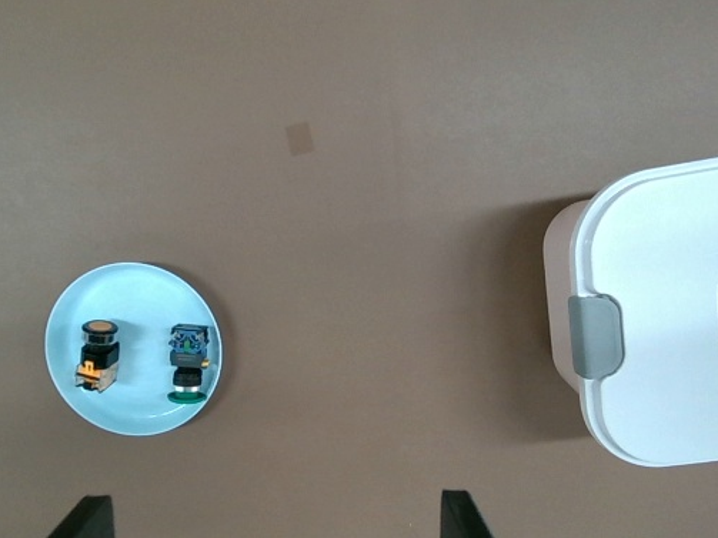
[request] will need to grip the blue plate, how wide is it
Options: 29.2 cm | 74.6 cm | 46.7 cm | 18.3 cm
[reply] 18.3 cm
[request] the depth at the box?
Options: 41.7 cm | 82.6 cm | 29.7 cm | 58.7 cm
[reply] 41.7 cm
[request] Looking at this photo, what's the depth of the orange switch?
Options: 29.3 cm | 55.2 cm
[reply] 55.2 cm
